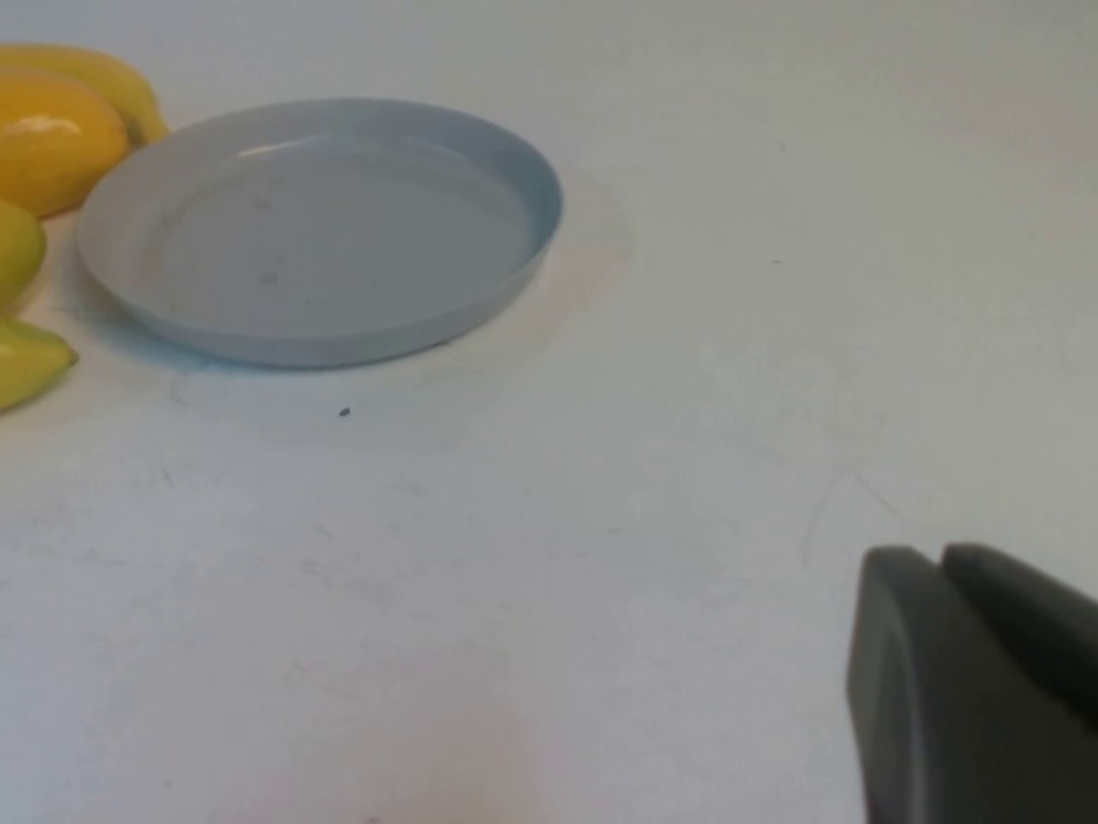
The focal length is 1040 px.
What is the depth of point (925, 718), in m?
0.082
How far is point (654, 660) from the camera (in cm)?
28.5
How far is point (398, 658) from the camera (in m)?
0.284
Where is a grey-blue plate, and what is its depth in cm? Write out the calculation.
Position in the image: (318, 225)
Edges: (76, 233), (555, 233)
Size in the image = 555 - 76 = 479 px
Actual size ≈ 18.8 cm
Depth = focal length · actual size / size in the image = 1040 · 18.8 / 479 = 40.8 cm
